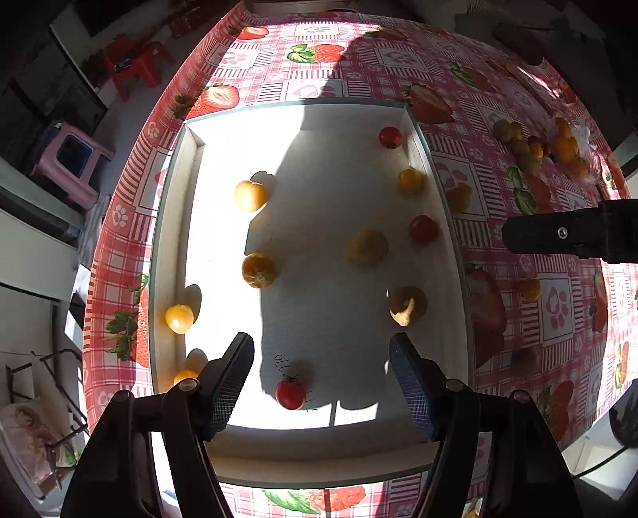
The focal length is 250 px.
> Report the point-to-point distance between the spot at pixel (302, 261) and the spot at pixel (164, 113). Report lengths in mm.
About 216 mm apart.
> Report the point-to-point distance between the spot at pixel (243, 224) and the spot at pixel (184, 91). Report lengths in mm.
About 201 mm apart.
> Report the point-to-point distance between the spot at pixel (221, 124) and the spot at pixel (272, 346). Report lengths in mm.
About 197 mm apart.
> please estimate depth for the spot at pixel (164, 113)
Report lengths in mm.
It's roughly 176 mm from the lens.
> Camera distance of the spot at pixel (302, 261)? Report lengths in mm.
Estimated at 173 mm.
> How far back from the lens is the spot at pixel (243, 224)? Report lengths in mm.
It's roughly 180 mm from the lens.
